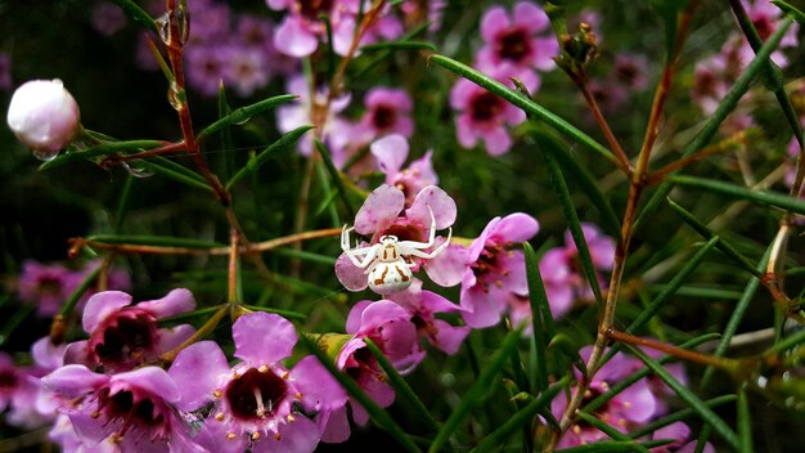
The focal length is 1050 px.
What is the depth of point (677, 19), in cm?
8.6
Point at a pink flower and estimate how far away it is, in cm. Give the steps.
Pixel: (129, 330)
Endpoints: (64, 353), (194, 305)
Size in pixels = sqrt((194 - 64)**2 + (353 - 305)**2) = 139 px
Actual size ~ 1.5 cm
Distance from the camera = focal length * actual size / size in pixels = 1050 * 1.5 / 139 = 11.3 cm
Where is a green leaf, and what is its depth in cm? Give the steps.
Pixel: (716, 117)
Endpoints: (634, 228), (788, 19)
Size in pixels = sqrt((788 - 634)**2 + (228 - 19)**2) = 260 px
Actual size ~ 2.4 cm
Distance from the camera = focal length * actual size / size in pixels = 1050 * 2.4 / 260 = 9.7 cm
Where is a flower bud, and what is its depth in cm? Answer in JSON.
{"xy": [44, 116], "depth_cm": 10.2}
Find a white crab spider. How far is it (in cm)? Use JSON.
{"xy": [391, 258], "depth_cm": 10.5}
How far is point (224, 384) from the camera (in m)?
0.104
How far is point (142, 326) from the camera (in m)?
0.113
